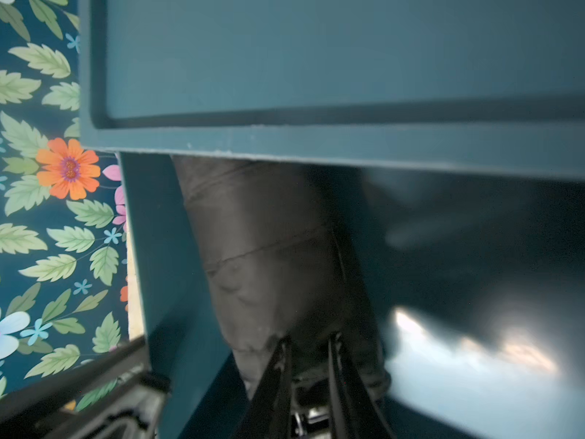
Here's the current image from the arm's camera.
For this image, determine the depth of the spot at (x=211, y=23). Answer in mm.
63 mm
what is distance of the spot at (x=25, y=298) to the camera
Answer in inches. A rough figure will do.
17 in
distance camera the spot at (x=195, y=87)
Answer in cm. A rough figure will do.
7 cm
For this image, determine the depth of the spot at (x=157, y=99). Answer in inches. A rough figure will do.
3 in
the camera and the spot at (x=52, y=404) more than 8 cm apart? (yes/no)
yes
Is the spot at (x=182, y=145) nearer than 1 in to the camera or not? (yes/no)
no
